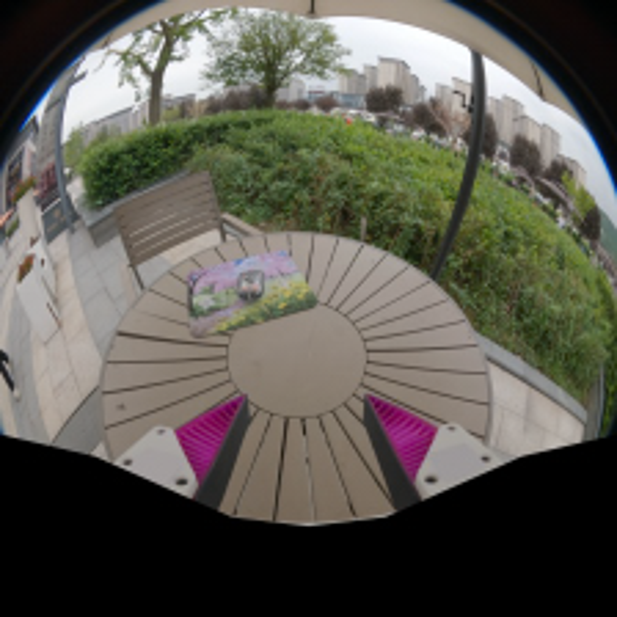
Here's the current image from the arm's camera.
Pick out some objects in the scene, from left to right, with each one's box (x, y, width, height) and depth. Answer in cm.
brown slatted chair: [113, 171, 113, 118], 83.6 cm
colorful floral placemat: [187, 251, 130, 88], 49.5 cm

